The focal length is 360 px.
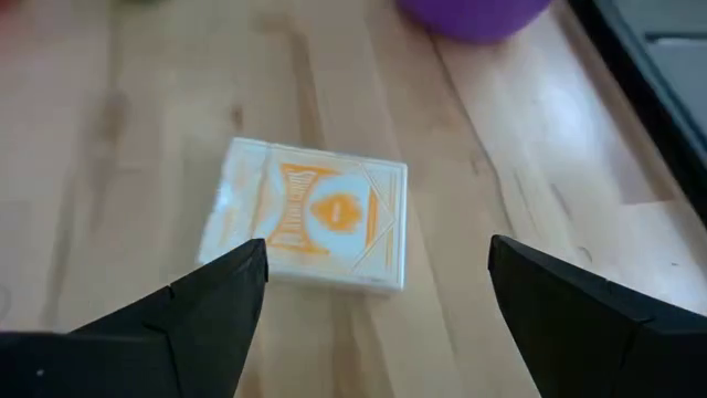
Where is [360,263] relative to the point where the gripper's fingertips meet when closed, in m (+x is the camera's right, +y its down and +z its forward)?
(-0.006, 0.012, 0.054)

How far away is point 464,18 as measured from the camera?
23.6cm

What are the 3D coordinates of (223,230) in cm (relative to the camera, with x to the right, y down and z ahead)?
(-5.7, 1.6, 16.2)

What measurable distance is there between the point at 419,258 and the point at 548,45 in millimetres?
213

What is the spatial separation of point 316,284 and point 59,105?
17.5 centimetres

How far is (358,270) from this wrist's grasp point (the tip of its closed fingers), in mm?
55

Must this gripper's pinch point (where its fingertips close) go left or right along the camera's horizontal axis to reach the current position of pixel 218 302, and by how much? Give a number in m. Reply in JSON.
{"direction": "left", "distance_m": 0.038}

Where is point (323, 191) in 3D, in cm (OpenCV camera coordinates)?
(-1.3, -0.2, 17.7)

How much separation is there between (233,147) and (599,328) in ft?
0.538

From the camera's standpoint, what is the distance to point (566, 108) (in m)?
0.253

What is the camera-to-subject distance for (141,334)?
0.056 metres

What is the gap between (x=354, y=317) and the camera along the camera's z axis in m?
0.172

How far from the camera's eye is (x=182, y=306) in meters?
0.065

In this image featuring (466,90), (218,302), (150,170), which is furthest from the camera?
(466,90)

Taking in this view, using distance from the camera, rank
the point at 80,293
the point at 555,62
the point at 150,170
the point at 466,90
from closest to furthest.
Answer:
the point at 80,293, the point at 150,170, the point at 466,90, the point at 555,62

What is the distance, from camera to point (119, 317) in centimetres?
6.2

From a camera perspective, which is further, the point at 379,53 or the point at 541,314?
the point at 379,53

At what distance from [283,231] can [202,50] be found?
14.3cm

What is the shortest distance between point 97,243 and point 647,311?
8.02 inches

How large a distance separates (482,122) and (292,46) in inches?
5.39

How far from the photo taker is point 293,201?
0.173m

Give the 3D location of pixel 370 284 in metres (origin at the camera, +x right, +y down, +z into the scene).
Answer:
(0.009, 0.040, 0.161)

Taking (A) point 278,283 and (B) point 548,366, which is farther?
(A) point 278,283

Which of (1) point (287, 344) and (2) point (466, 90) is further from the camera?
(2) point (466, 90)

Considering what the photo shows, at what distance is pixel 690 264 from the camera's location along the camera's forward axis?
0.211 meters

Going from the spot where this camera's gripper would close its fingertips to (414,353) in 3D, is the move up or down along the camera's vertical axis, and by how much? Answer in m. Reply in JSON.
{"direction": "down", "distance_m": 0.056}

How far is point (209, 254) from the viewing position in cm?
15.7
